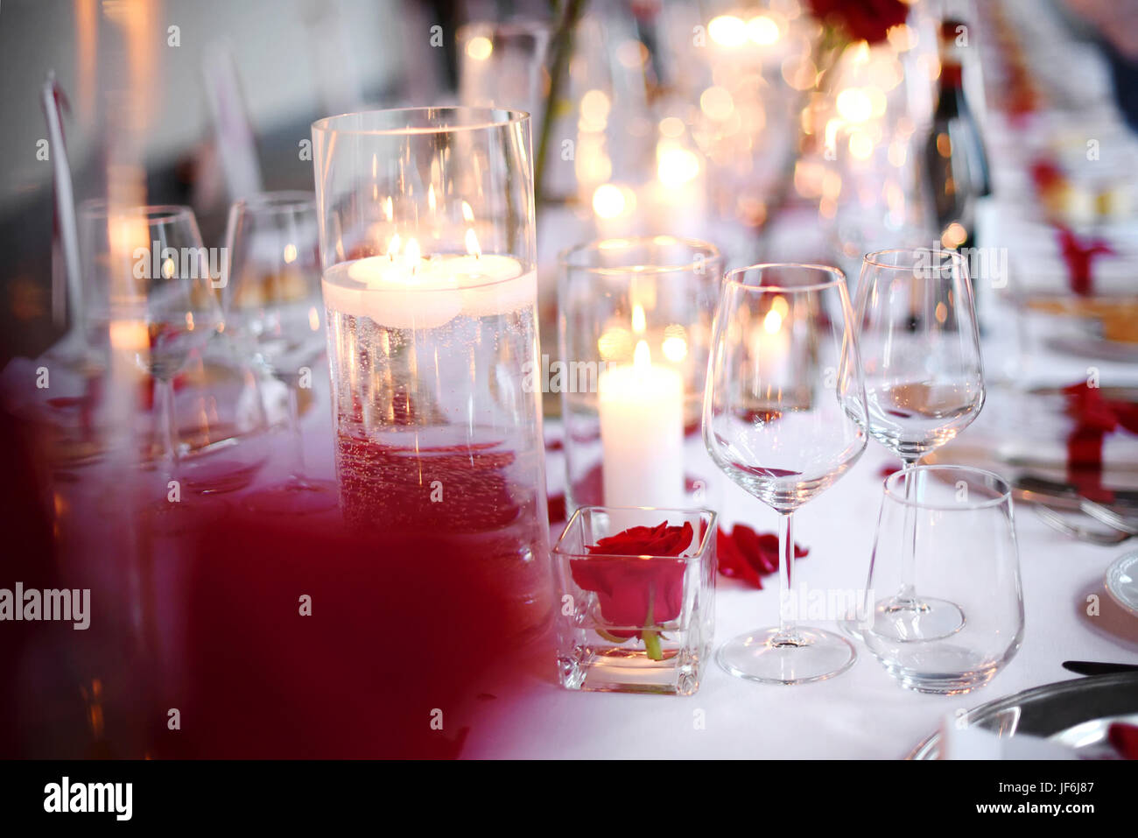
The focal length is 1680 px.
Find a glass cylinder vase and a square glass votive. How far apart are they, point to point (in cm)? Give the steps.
Glass cylinder vase: pixel (436, 345), depth ≈ 86.6 cm
Square glass votive: pixel (635, 600), depth ≈ 83.8 cm
Offset across the image ≈ 16.4 cm
Depth offset = 86.6 - 83.8 = 2.8 cm
Distance = √(offset across the image² + depth offset²) = √(16.4² + 2.8²) = 16.6 cm
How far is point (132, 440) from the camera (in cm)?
110.6
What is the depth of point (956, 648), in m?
0.836
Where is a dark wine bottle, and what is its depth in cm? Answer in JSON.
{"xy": [954, 148], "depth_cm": 144.1}
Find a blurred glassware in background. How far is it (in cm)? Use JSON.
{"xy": [280, 323], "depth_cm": 107.7}
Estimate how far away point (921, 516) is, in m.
0.809
